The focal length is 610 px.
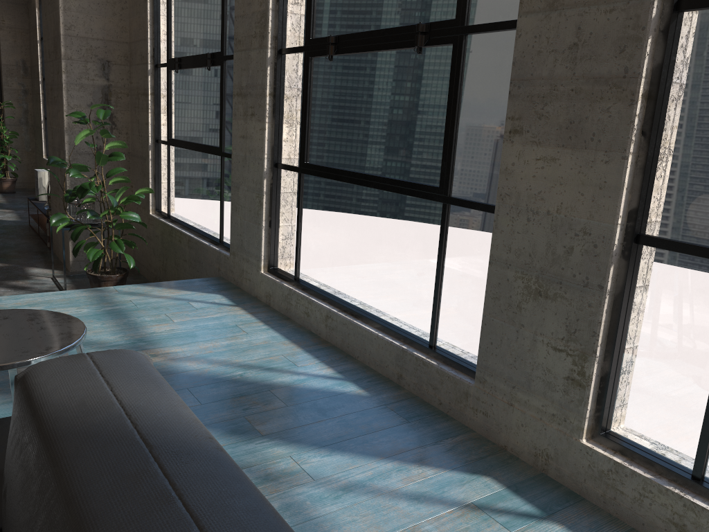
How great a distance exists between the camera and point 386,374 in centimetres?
270

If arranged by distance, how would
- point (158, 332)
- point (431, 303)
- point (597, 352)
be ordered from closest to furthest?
point (597, 352) < point (431, 303) < point (158, 332)

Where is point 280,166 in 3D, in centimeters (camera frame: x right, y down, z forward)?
(-42, -57, 350)

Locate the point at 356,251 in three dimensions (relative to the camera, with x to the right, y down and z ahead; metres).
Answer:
(0.01, -0.07, 2.95)

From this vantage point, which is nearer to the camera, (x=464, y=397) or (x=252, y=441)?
(x=252, y=441)

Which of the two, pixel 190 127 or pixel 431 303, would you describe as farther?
pixel 190 127

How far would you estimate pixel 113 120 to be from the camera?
5660mm

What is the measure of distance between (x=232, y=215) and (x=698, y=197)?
288 centimetres

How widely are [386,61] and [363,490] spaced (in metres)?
1.75

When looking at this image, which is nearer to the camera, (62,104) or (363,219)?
(363,219)

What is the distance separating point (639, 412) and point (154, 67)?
4.72 meters

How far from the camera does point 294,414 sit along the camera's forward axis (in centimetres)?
231

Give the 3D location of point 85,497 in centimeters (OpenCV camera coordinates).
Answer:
(-28, 24, 64)

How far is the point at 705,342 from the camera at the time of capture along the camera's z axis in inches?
64.2

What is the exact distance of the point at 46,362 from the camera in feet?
3.16

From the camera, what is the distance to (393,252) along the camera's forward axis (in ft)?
8.89

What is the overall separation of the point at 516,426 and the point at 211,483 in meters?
1.63

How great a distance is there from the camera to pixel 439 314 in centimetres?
249

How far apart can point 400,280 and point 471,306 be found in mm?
435

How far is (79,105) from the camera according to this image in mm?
5472

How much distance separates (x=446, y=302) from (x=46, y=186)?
6520 millimetres

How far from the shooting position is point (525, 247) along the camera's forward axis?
2010 mm

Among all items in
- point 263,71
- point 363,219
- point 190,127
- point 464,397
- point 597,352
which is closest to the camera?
point 597,352
